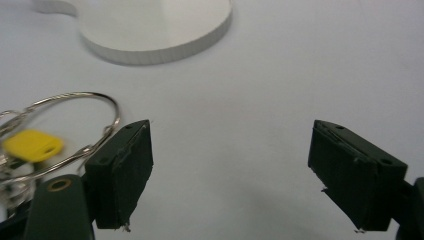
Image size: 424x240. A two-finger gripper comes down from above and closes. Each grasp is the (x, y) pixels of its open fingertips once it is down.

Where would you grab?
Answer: [[93, 138], [132, 131]]

